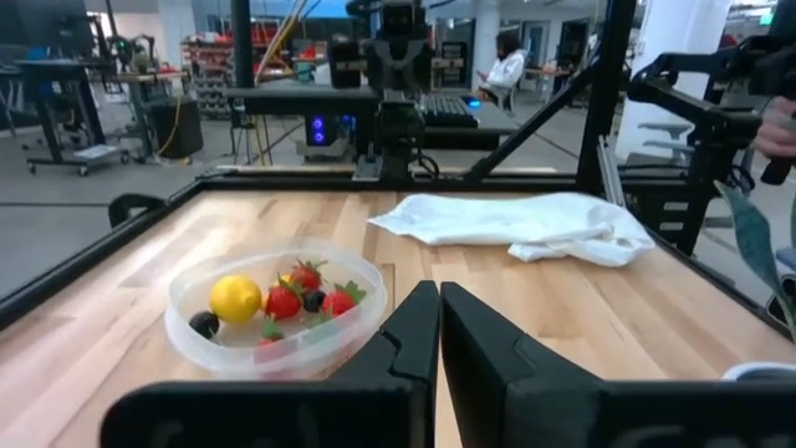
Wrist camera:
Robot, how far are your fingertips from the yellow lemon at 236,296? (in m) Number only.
0.31
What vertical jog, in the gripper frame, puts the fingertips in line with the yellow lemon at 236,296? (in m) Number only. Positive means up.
-0.13
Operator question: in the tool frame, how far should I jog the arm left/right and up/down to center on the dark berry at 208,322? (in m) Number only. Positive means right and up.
-0.18, -0.15
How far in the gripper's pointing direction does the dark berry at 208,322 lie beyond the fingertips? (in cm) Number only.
21
